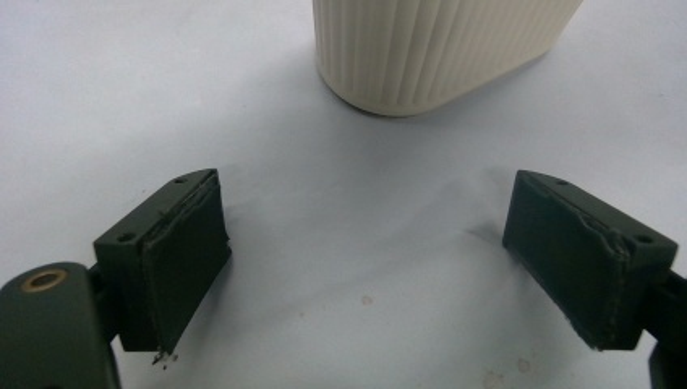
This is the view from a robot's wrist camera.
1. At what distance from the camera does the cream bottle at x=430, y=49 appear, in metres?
Close to 0.096 m.
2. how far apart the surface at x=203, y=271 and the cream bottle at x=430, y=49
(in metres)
0.081 m or so.
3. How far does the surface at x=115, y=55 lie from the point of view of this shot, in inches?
It's roughly 5.2 in from the lens.
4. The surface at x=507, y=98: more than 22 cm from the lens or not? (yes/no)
no
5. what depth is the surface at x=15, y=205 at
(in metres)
Close to 0.106 m.
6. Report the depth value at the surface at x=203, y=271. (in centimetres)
Looks like 7.9 cm.
